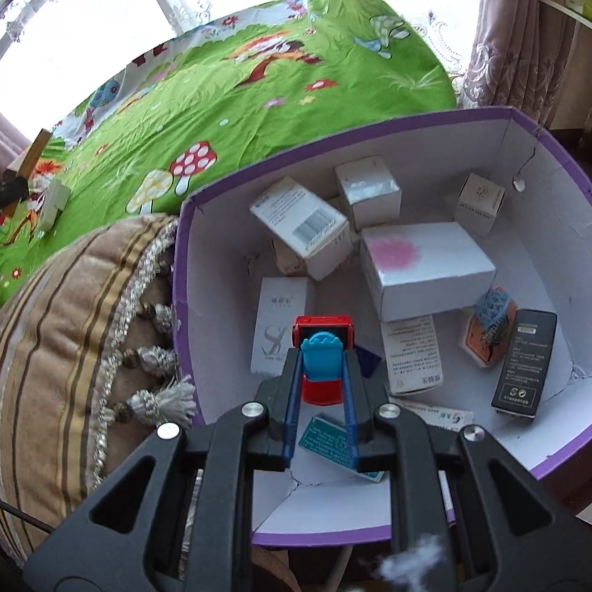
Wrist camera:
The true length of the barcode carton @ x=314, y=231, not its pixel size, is 7.9 cm.
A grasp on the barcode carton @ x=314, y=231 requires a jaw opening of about 4.1 cm.
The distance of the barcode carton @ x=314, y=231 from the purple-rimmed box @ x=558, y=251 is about 22.0 cm.
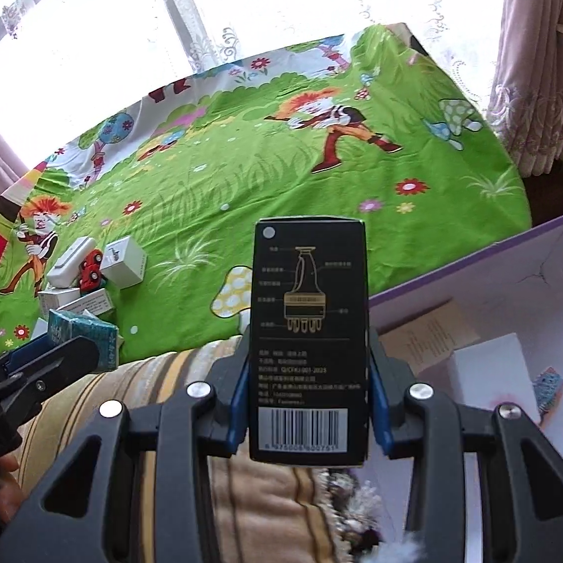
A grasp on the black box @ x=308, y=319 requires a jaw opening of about 3.6 cm.
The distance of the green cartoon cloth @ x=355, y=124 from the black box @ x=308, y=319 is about 38.6 cm.
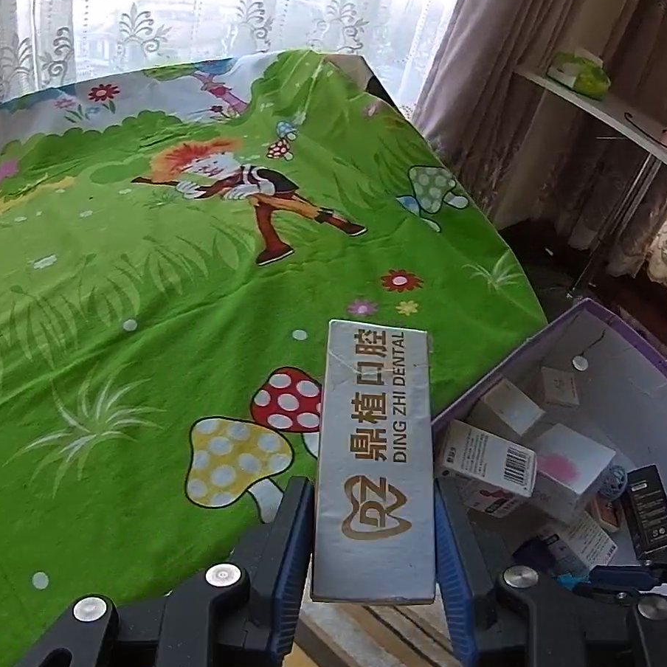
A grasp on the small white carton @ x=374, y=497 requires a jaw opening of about 2.9 cm.
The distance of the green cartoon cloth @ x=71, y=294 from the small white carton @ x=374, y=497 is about 30.3 cm.
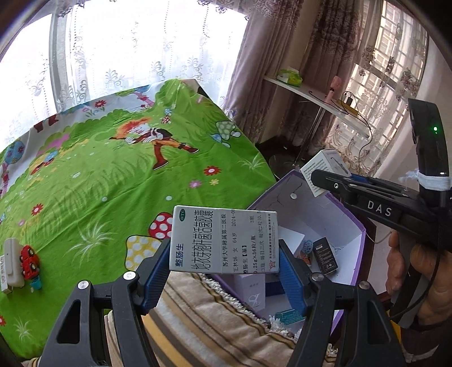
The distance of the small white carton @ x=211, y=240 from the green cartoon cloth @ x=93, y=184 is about 30.8 cm.
